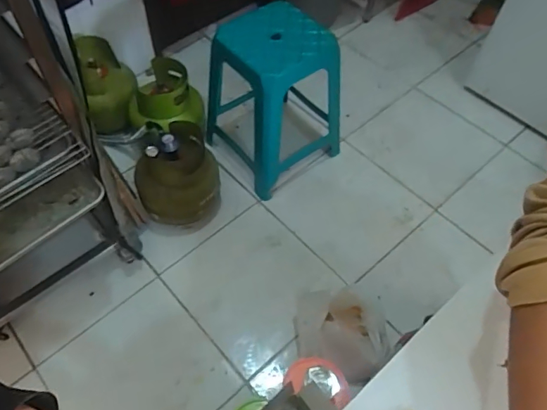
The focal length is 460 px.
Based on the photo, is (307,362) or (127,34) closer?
(307,362)

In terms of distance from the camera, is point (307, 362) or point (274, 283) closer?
point (307, 362)

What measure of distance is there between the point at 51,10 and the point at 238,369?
0.935m

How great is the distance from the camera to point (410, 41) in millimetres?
1841

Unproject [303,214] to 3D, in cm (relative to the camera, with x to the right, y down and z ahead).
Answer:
(11.0, 3.7, 171.4)

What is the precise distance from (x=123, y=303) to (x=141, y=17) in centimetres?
92.2

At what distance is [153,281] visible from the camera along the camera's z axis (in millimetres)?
1327

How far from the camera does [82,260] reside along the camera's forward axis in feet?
4.237

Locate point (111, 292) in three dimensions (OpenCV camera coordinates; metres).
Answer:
(-0.466, 0.251, 1.302)

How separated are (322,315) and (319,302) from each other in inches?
1.69

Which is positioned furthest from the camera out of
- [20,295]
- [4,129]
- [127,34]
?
[127,34]

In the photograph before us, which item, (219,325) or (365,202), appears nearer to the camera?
(219,325)

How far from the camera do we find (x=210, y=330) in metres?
1.289

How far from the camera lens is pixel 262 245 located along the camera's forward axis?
141.8cm

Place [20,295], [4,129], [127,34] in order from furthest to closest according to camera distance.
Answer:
[127,34]
[20,295]
[4,129]

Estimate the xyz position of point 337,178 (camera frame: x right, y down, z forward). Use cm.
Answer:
(22.4, -9.4, 164.1)

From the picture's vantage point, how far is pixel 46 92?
86.4 cm

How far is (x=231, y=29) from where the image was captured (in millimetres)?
1255

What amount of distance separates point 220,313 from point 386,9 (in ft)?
4.615

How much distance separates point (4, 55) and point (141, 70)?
67.5 centimetres

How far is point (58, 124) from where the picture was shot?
913mm

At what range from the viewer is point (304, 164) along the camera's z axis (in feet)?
5.249

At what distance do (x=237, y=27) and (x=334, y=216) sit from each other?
76.3cm
